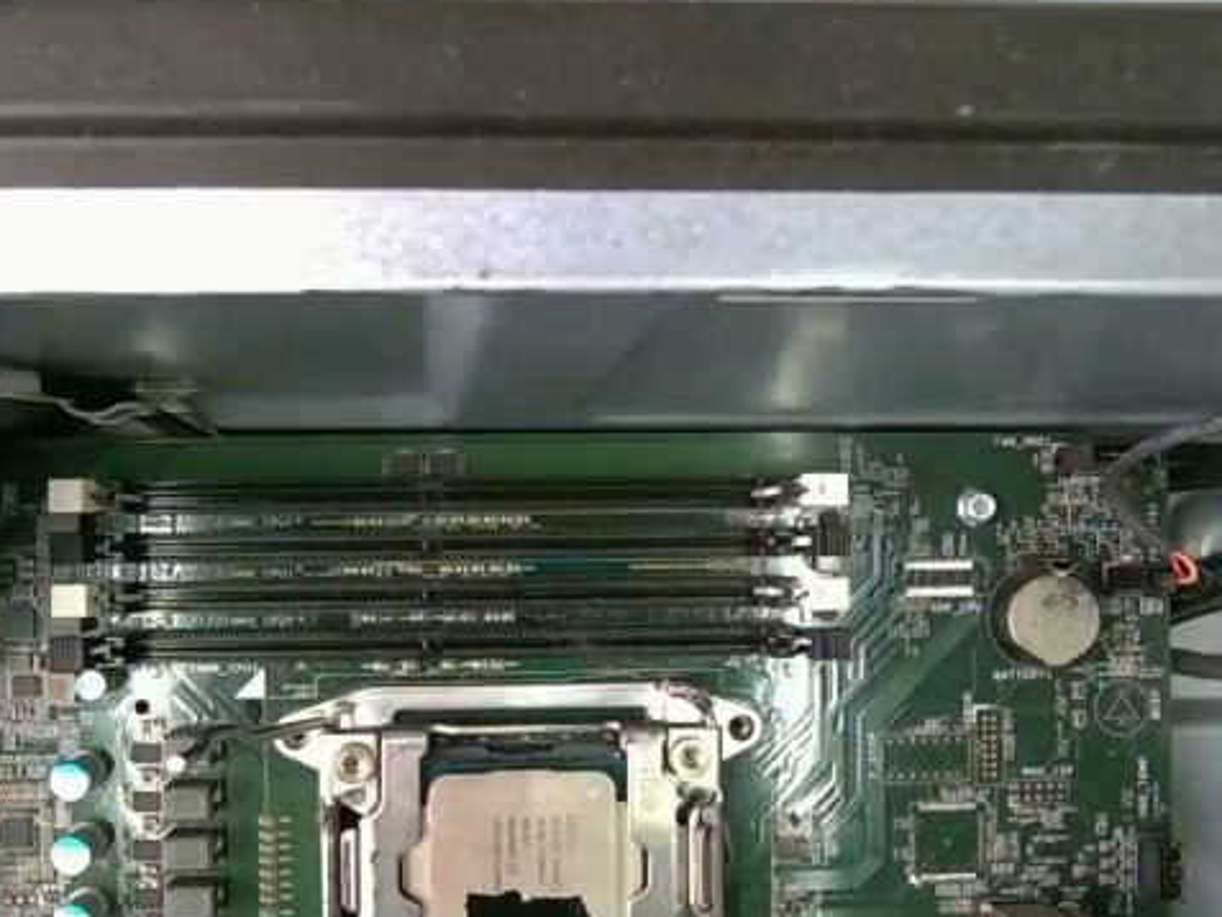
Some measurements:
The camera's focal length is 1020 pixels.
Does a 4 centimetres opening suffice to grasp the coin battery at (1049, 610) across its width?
Yes
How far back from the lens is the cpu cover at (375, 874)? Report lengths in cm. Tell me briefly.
Depth: 20.5 centimetres.
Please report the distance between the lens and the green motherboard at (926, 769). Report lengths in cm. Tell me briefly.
Looks like 21.7 centimetres.
